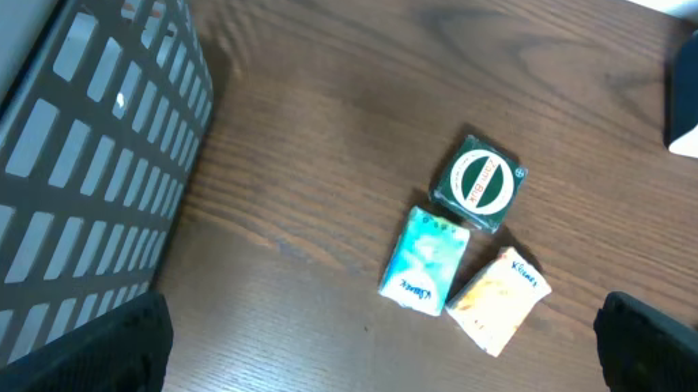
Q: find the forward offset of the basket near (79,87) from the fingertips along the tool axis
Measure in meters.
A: 0.090m along the approach axis.
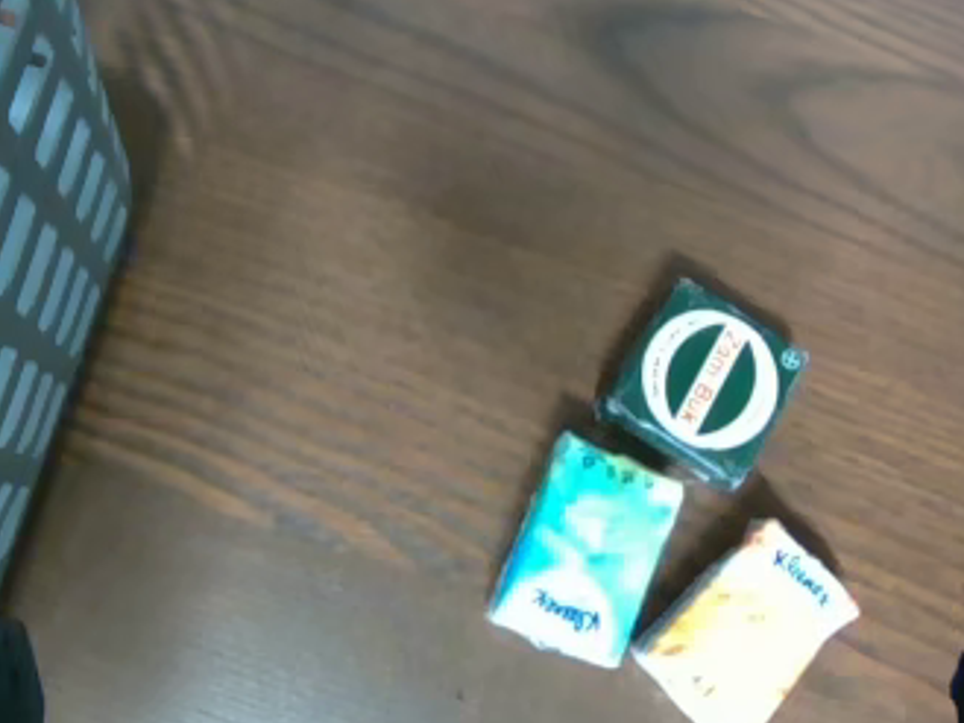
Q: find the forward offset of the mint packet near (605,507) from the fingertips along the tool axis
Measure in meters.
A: 0.220m along the approach axis.
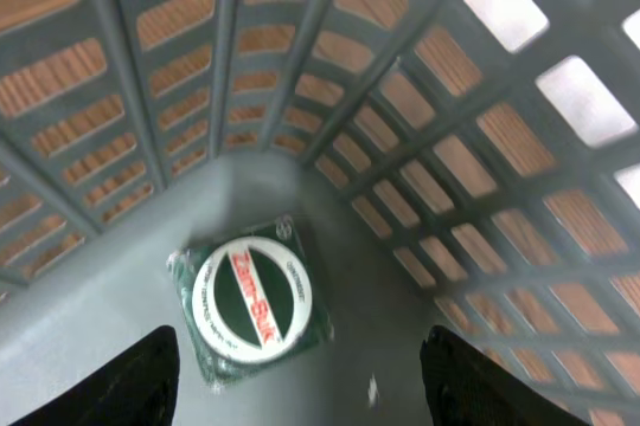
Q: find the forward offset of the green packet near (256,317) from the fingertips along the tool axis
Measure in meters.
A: 0.063m along the approach axis.
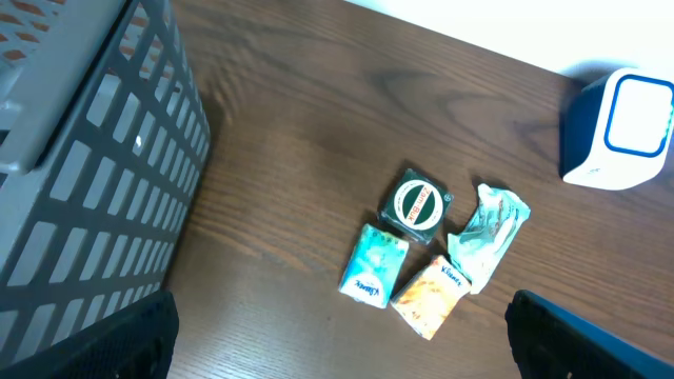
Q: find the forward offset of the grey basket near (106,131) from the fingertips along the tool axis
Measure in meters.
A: 0.087m along the approach axis.
